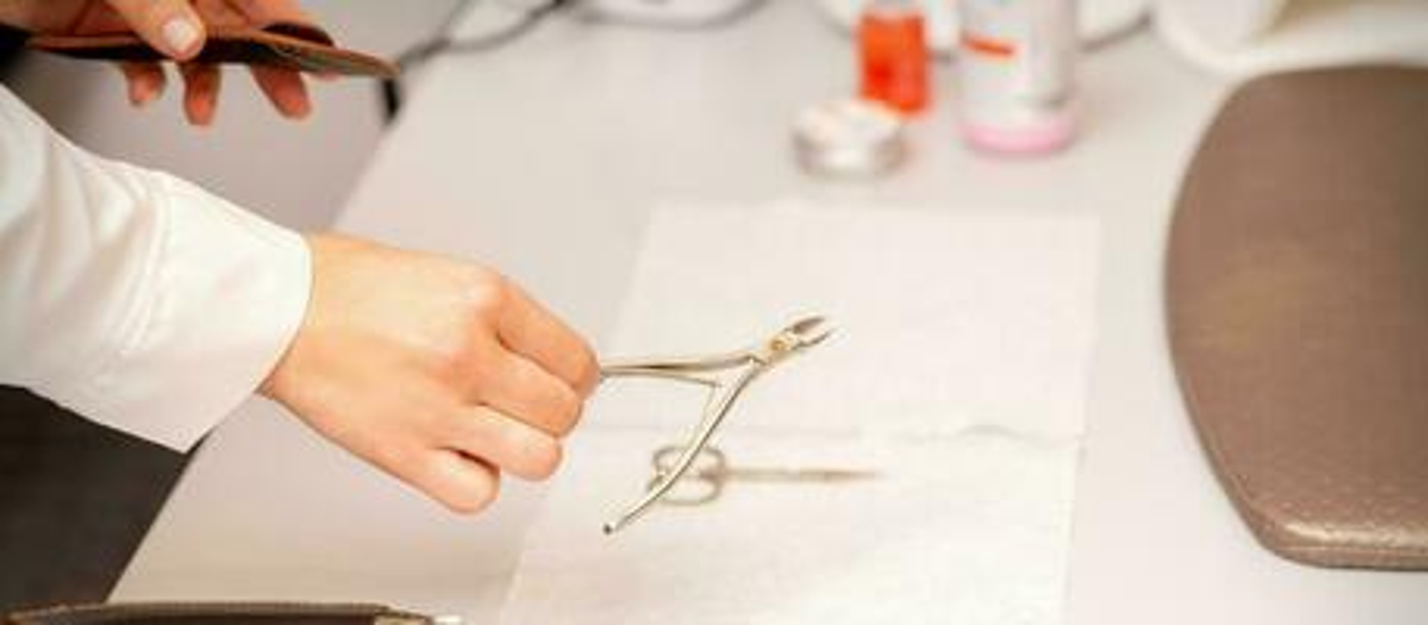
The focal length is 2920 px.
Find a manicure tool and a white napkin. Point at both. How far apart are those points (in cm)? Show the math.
Manicure tool: pixel (720, 395), depth ≈ 110.8 cm
White napkin: pixel (882, 304), depth ≈ 120.0 cm
Gap in the image plane ≈ 7.5 cm
Depth gap = 120.0 - 110.8 = 9.2 cm
Distance = √(gap in the image plane² + depth gap²) = √(7.5² + 9.2²) = 11.9 cm
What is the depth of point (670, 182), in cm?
130.6
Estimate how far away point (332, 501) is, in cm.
112.2
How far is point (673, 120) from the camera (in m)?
1.35
